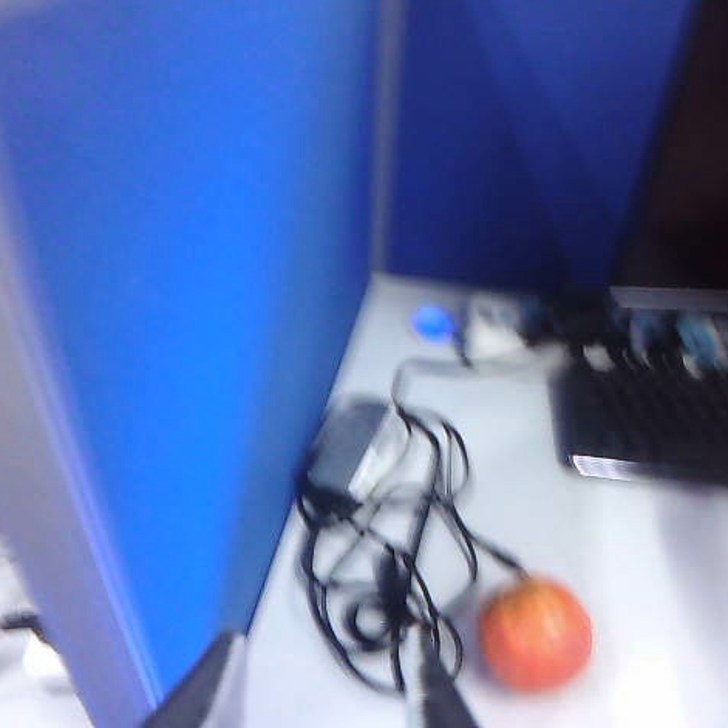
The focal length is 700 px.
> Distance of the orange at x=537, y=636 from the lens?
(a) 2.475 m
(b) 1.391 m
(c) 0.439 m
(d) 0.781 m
c
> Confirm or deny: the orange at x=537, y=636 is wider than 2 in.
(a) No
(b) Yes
b
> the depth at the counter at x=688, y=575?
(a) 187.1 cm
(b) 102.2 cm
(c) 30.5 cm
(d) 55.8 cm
d
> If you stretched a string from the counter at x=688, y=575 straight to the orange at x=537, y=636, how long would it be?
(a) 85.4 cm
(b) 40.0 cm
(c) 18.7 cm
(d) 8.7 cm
c
